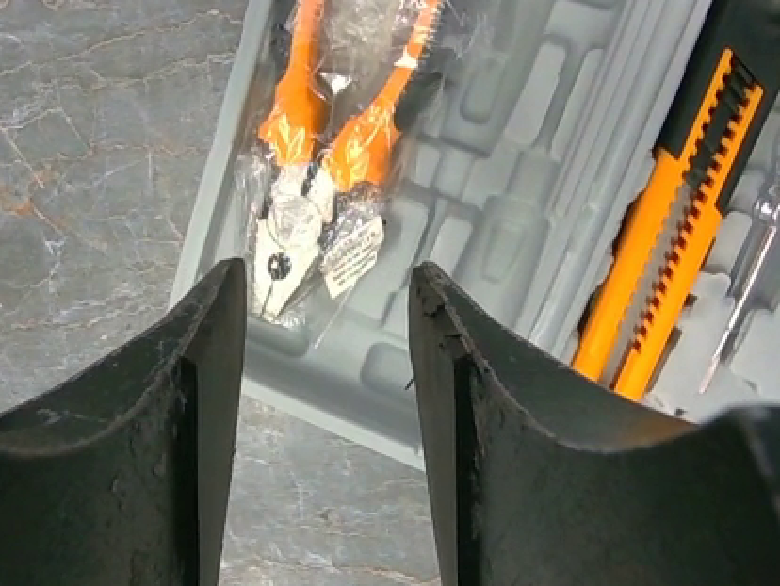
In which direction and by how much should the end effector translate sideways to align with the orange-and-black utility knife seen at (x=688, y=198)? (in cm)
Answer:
right 11.2 cm
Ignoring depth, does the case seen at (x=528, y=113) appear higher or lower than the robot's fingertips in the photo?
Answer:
higher
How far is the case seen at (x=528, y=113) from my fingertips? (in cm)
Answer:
11.2 cm
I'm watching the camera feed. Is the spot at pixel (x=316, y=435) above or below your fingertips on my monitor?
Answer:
below
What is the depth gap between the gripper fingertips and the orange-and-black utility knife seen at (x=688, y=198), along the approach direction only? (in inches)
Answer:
2.4 in
